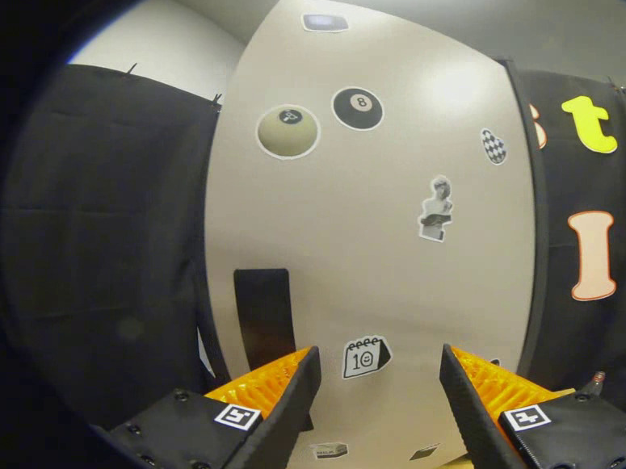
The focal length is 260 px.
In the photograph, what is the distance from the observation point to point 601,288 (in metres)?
0.398

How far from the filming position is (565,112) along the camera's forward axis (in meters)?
0.469

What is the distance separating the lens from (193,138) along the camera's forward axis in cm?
104.3

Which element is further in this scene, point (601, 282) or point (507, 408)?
point (601, 282)

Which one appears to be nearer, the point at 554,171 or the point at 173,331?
the point at 554,171

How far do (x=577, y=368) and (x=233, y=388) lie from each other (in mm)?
976

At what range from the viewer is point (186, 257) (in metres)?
0.984

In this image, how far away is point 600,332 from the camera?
37.4cm

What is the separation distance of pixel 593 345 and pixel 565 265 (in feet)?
1.133

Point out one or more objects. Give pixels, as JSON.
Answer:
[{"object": "shoe cabinet door", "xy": [365, 245]}, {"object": "calendar sticker", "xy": [365, 358]}]

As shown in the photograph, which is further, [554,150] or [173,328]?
[173,328]

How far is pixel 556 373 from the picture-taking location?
1.456 ft

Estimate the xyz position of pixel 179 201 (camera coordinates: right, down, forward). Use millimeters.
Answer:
(-562, -156, 990)

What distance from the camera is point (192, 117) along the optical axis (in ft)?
3.415

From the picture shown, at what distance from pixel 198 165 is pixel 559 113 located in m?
1.388

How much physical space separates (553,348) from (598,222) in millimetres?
472

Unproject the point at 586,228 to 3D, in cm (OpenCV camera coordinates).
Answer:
(75.1, -3.4, 44.7)

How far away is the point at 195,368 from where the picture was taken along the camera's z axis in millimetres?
851
